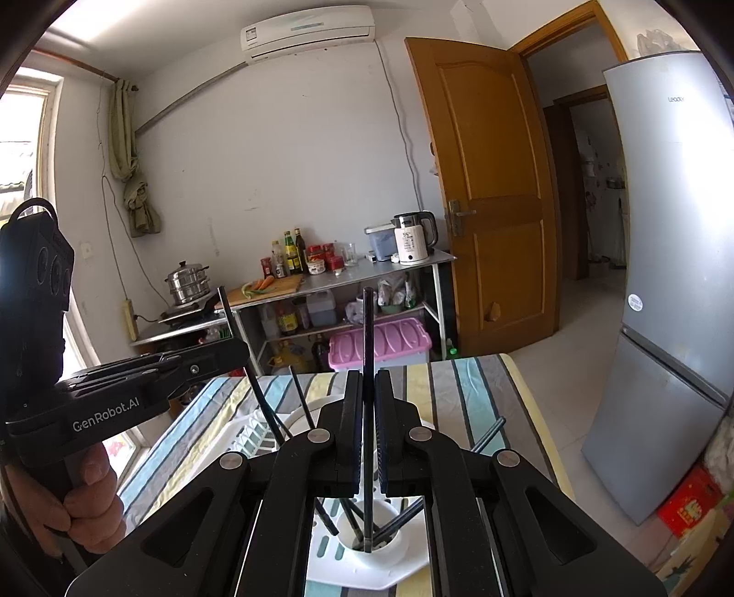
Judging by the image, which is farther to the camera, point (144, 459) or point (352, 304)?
point (352, 304)

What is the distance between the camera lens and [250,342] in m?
1.42

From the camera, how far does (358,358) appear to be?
56.64 inches

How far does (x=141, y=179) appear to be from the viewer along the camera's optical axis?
4.330 ft

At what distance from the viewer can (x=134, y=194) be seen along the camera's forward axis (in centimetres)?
126.2

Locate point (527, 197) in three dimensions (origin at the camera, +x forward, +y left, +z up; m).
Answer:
(1.373, -0.961, 0.656)

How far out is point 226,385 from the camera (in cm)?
64.3

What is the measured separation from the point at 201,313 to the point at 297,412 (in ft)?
3.80

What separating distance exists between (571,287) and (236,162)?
10.404 feet

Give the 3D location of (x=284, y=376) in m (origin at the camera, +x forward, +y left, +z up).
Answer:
(0.638, 0.190, -0.160)

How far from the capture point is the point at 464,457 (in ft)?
0.23

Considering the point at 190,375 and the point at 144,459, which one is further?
the point at 144,459

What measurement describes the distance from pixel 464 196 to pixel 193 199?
166.5 centimetres

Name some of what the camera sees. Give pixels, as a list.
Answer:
- chopstick [367,331]

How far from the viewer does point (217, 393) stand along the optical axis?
61.9 cm

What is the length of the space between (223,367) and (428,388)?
1.355 ft

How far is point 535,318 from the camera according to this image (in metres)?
1.65

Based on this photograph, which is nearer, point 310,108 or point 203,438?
point 203,438
